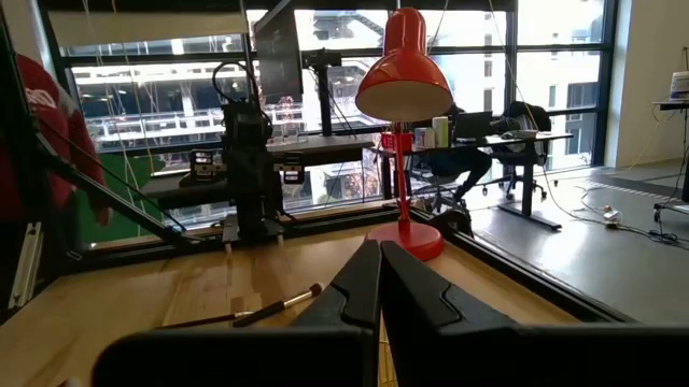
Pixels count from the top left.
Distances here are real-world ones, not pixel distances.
From the spot at pixel (543, 203), how far is the spot at pixel (606, 199)? Round it. Answer in a sentence. The spot at pixel (606, 199) lies at a distance from the spot at pixel (543, 203) of about 0.6 meters.
From the spot at pixel (490, 233), how far is the spot at pixel (452, 309)? Round it. Answer in a sentence. The spot at pixel (452, 309) lies at a distance from the spot at pixel (490, 233) of about 3.2 meters.
From the spot at pixel (443, 51), how far is the spot at pixel (481, 126)? Round it. Answer in a sentence. The spot at pixel (481, 126) lies at a distance from the spot at pixel (443, 51) of about 1.2 meters.
Of the spot at pixel (490, 233) and the spot at pixel (606, 199), which lies nearer to the camera? Answer in a sentence. Looking at the spot at pixel (490, 233) and the spot at pixel (606, 199), what sits nearer the lens is the spot at pixel (490, 233).
Let me know the depth of the spot at pixel (543, 203). Round it. Answer in a sentence. In camera coordinates, the spot at pixel (543, 203) has a depth of 3.7 meters.
What distance is the spot at pixel (481, 126) from the camera at? Round it. Answer in a sentence. Seen from the camera, the spot at pixel (481, 126) lies at a depth of 3.0 meters.
I'd like the distance from the camera to the spot at pixel (443, 51). Round it. Answer in a sentence. Relative to the camera, the spot at pixel (443, 51) sits at a depth of 3.7 meters.
